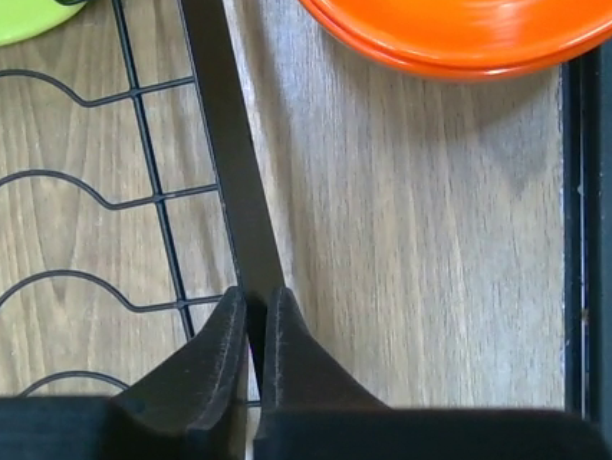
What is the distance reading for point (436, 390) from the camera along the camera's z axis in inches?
7.79

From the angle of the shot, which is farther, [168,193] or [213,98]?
[168,193]

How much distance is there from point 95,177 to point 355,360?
0.388ft

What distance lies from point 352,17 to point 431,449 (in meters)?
0.125

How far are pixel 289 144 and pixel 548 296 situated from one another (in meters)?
0.103

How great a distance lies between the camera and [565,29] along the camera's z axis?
0.131 m

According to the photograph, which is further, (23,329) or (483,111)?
(23,329)

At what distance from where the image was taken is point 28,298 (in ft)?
0.707

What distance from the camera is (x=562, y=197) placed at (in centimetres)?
19.1

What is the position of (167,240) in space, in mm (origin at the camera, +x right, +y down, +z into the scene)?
(-52, 4, 207)

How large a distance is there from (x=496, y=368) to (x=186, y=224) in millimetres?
121

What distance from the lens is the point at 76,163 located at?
21.2 cm

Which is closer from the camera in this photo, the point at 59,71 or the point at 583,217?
the point at 583,217

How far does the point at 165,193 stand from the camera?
0.207 metres

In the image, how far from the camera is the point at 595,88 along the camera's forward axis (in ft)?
0.620

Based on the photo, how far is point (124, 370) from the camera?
0.212m

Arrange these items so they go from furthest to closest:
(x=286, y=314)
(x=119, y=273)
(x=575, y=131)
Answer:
(x=119, y=273) → (x=575, y=131) → (x=286, y=314)

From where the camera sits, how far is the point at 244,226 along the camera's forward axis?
0.152 m

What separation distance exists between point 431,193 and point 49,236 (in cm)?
14.5

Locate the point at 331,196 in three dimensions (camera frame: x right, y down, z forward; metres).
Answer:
(0.009, -0.012, 0.200)

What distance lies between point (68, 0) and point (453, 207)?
157mm

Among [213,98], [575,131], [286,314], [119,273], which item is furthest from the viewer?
[119,273]

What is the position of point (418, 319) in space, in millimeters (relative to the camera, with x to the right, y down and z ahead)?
(39, 31, 198)
